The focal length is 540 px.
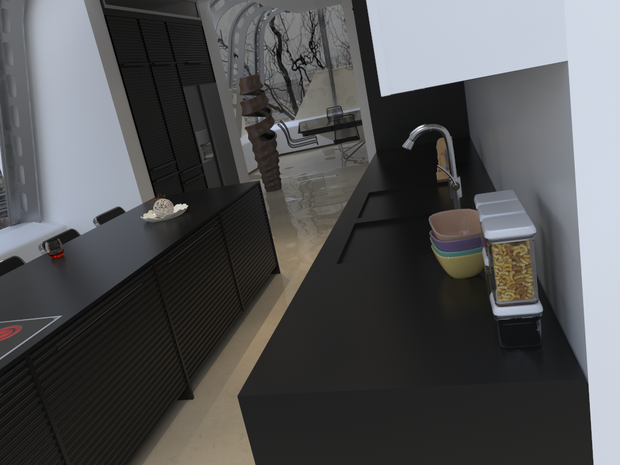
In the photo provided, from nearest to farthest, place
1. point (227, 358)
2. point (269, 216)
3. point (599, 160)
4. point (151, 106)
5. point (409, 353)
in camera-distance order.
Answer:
point (599, 160) < point (409, 353) < point (227, 358) < point (151, 106) < point (269, 216)

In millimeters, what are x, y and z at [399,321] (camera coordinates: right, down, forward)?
(263, 262, 1584)

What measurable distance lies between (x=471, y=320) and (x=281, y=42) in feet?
38.4

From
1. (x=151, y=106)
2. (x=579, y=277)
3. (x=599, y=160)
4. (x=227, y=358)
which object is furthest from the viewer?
(x=151, y=106)

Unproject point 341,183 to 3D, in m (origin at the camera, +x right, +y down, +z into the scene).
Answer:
(0.48, -0.74, 8.18)

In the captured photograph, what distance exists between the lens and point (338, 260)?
222 cm

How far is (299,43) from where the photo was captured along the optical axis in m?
12.3

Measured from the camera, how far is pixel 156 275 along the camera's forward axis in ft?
9.30

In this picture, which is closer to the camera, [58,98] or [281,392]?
[281,392]

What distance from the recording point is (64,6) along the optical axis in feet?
16.3

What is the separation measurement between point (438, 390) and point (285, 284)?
3.30 meters

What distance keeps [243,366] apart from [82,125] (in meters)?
3.30

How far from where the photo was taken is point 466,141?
174 inches

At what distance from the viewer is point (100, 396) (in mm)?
2309

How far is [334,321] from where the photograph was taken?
1665 mm

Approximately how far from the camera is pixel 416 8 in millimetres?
1003

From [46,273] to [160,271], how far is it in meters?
0.65

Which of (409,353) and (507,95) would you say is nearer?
(409,353)

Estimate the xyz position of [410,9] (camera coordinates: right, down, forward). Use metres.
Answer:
(0.19, -0.42, 1.01)

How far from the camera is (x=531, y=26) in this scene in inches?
38.3

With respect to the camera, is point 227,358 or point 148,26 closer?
point 227,358

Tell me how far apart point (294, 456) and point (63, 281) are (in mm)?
1847

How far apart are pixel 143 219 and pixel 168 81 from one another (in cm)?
300
